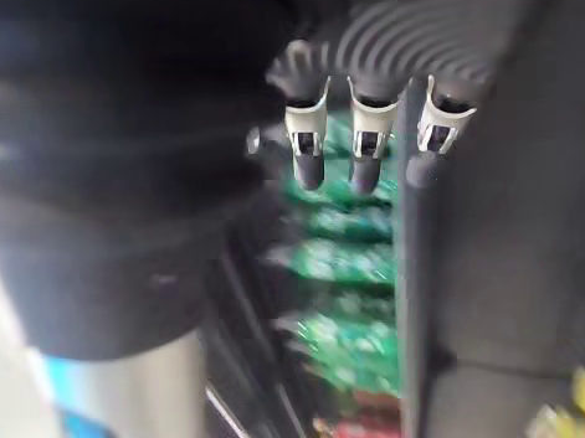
Could you estimate how far pixel (357, 212) is from the camera (cm)? Just the number.
Answer:
54.9
Could you estimate how far pixel (250, 128) is from the camera (cm)? Just the number.
Answer:
6.5
Could you estimate how far pixel (333, 31) is from the camera (cm)? Just the number.
Answer:
7.3
